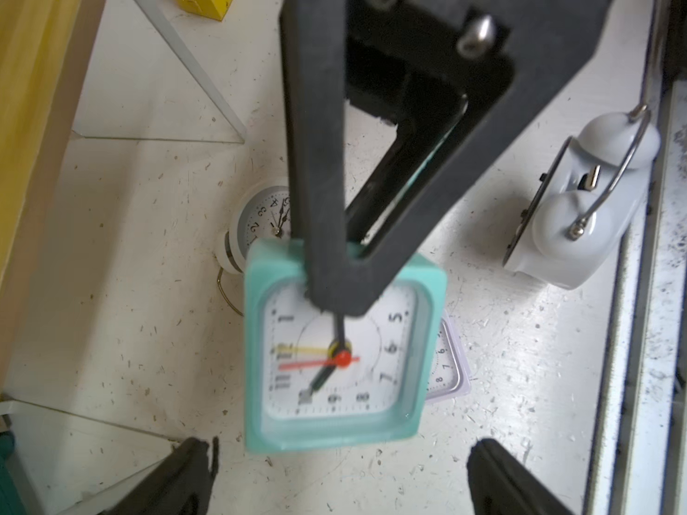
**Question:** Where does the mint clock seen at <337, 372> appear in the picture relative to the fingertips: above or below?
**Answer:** above

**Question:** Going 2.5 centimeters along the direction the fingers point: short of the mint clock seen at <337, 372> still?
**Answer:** no

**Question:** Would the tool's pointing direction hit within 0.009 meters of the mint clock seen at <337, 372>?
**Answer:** no

